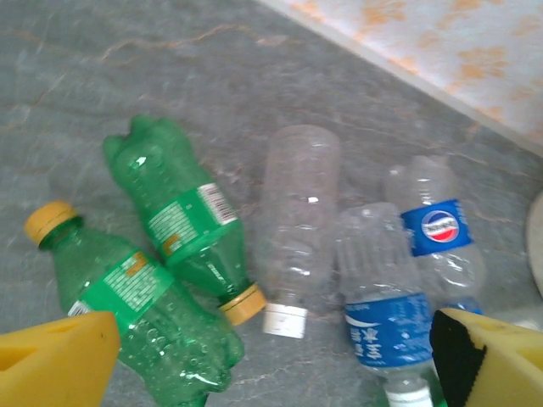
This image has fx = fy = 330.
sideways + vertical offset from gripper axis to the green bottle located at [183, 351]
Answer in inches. Move 2.0 inches left and 3.4 inches down.
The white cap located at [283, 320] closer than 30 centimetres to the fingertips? Yes
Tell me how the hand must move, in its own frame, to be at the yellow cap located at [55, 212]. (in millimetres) Shift 137 millimetres left, 24 millimetres down and 115 millimetres forward.
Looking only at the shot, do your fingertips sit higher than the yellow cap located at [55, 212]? No.
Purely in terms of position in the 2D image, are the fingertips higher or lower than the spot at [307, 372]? The fingertips are higher in the 2D image.
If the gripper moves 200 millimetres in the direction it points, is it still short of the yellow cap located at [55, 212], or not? No
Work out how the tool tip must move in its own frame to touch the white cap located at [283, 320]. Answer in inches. Measured from the fingertips in the gripper's own frame, the white cap located at [283, 320] lies 0.3 inches right, 4.0 inches down and 4.1 inches forward.
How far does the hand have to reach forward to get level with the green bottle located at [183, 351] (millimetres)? 65 millimetres along the approach axis.
